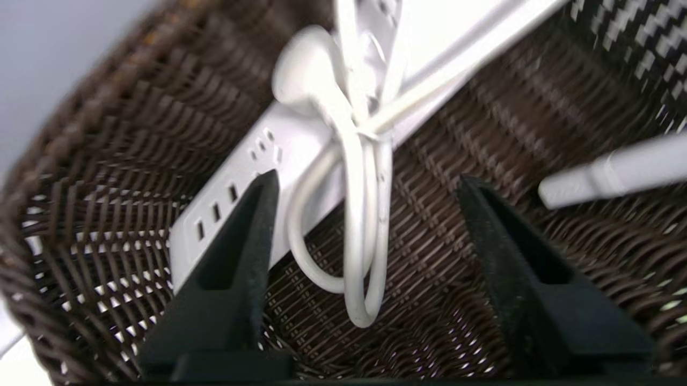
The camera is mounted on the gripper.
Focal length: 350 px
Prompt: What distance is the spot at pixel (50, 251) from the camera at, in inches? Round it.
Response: About 6 in

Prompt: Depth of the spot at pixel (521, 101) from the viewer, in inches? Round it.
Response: About 7 in

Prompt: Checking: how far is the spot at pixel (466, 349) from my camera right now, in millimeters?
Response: About 151 mm

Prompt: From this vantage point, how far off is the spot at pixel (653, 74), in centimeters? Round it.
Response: About 16 cm

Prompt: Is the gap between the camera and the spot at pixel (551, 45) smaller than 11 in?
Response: Yes

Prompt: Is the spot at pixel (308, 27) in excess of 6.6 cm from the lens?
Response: Yes

